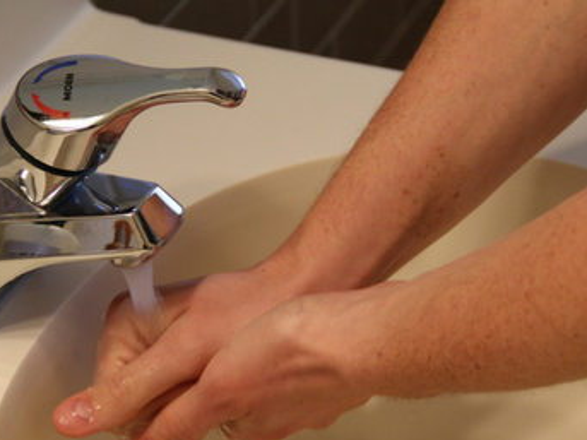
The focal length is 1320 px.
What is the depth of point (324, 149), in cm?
83.7
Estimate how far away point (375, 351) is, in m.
0.67
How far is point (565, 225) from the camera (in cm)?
59.4
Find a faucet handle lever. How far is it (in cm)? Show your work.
Location: (98, 107)
Edge pixels: (4, 129), (238, 76)
Apparent span = √((238 − 4)² + (129 − 76)²) = 240 px
Physical span ≈ 11.5 cm
Distance = focal length × physical span ÷ apparent span = 1320 × 11.5 ÷ 240 = 63.2 cm
